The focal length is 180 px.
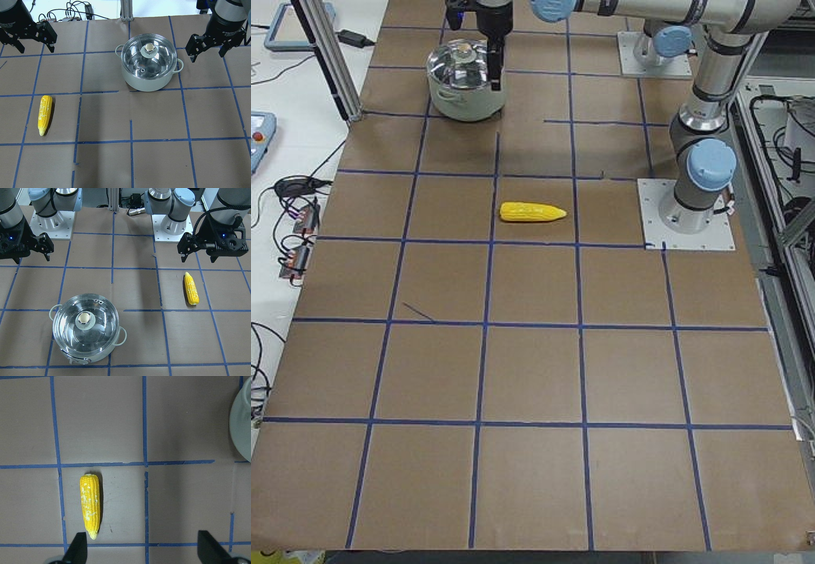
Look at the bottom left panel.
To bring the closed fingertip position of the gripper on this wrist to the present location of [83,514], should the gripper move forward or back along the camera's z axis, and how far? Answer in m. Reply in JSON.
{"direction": "forward", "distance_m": 0.316}

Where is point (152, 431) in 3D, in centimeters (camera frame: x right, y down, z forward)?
(6.6, -10.2, 47.5)

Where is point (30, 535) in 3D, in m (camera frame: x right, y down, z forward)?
(-0.281, 0.190, 0.531)

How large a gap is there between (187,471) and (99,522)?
11.10 inches

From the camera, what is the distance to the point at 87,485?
455mm

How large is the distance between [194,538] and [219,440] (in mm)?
277

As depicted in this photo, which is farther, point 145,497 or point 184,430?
point 145,497

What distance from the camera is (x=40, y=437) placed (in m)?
0.49

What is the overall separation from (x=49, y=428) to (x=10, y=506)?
252mm

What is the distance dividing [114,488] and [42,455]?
0.708 ft

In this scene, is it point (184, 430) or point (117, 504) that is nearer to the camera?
point (184, 430)

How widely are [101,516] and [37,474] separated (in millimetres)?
214

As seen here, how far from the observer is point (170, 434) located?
18.68 inches

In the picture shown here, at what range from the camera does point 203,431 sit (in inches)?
18.53

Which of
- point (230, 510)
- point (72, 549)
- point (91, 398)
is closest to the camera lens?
point (72, 549)

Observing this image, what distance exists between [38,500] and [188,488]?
42.1 centimetres

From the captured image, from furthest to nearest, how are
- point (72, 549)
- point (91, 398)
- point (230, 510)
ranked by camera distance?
point (230, 510) > point (91, 398) > point (72, 549)

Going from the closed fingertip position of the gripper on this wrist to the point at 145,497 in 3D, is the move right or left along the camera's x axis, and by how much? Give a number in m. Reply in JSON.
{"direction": "right", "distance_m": 0.040}

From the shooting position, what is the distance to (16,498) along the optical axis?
1.689ft

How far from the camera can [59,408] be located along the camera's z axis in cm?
47.4

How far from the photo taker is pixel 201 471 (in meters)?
0.49

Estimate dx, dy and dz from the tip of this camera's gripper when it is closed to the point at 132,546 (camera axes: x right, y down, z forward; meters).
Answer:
(0.003, 0.162, 0.365)

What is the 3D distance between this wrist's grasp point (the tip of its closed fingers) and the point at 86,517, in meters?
0.34

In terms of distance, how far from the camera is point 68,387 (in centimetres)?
46.5

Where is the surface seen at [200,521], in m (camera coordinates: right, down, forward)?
(0.207, 0.143, 0.508)

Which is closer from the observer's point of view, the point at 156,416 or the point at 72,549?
the point at 72,549

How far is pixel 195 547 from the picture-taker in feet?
1.71
